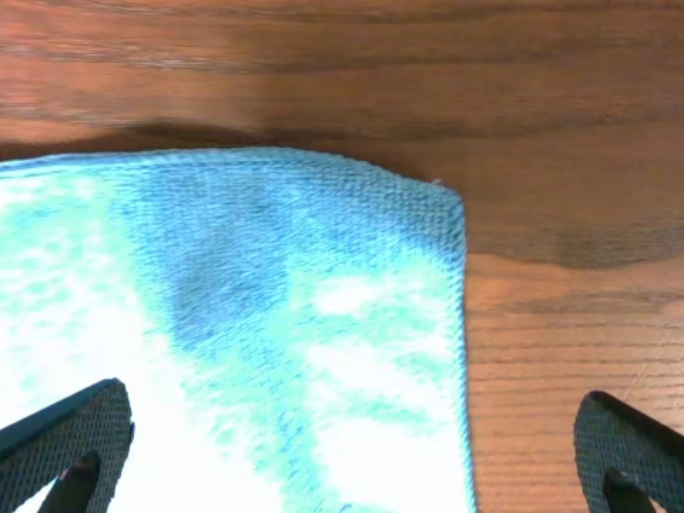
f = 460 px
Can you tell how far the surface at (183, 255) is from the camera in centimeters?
12.0 cm
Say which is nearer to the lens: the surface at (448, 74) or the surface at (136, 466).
the surface at (448, 74)
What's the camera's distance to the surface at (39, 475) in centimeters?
7.0 cm
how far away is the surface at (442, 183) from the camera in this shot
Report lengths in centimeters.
11.8 cm
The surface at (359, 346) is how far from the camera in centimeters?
12.7 cm
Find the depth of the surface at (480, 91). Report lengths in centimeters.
11.3 cm
